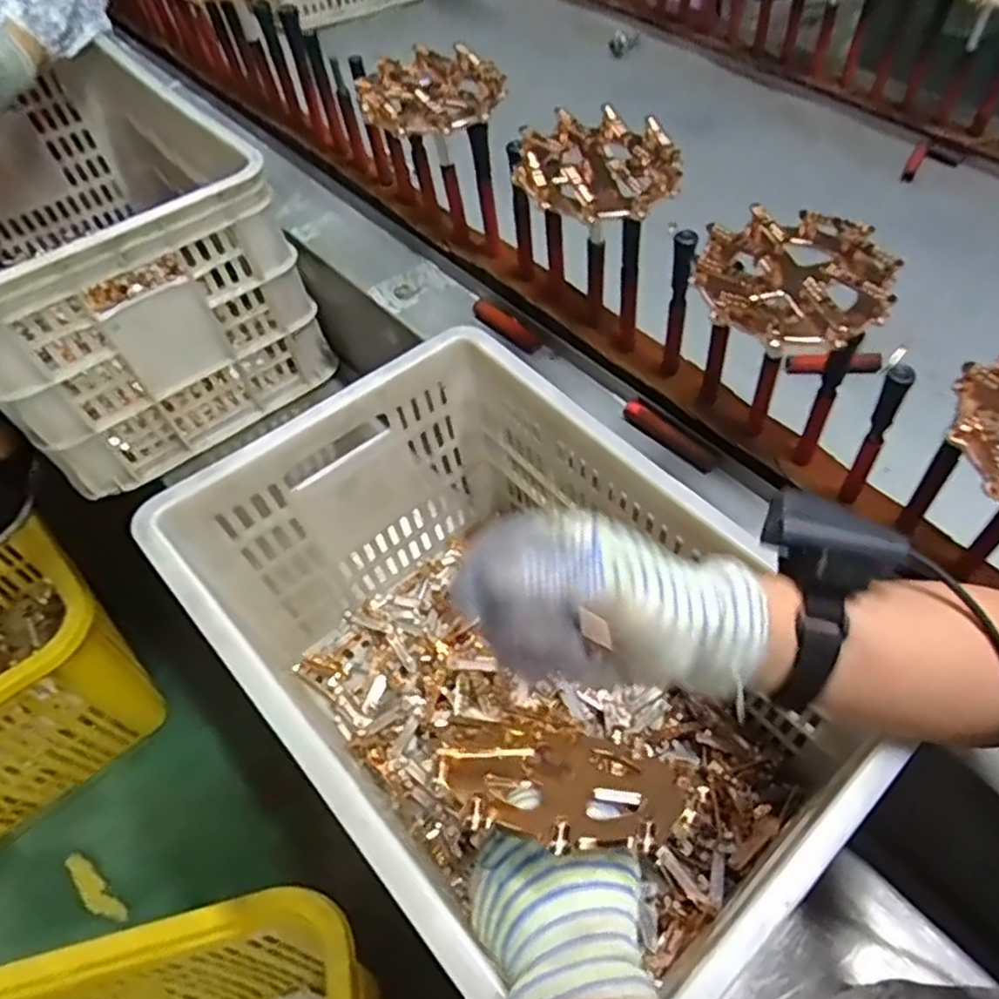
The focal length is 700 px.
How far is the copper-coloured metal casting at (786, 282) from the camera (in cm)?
48.0
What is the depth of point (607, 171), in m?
0.54
